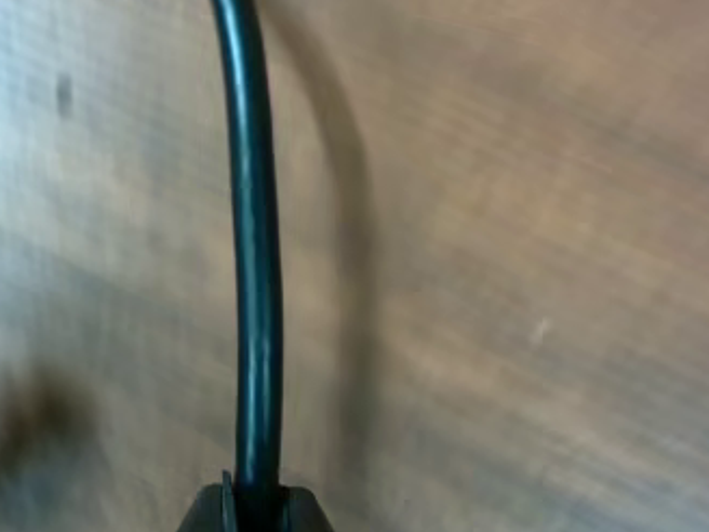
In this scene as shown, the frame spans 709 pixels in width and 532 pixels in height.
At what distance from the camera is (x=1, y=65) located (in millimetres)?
111

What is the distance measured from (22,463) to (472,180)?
0.086 meters

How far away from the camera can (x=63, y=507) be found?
0.106 meters

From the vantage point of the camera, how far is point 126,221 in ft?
0.364

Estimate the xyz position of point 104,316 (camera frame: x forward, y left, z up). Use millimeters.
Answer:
(109, 40, -8)

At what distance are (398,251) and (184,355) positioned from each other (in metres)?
0.038

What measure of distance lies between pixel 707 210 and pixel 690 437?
36mm

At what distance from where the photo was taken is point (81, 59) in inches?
4.43

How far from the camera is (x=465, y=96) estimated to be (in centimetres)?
11.9

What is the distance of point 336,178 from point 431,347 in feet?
0.102

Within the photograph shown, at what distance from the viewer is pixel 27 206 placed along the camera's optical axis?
0.109 meters

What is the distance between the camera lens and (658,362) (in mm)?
118

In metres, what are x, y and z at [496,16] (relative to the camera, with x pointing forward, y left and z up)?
(0.121, -0.023, 0.042)

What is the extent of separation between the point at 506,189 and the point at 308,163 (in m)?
0.033

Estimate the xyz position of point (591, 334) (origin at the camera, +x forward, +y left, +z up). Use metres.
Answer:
(0.117, -0.037, -0.011)

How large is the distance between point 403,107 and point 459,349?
0.133 feet

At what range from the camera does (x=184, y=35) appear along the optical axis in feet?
0.377

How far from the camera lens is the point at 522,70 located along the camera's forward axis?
12.0 cm
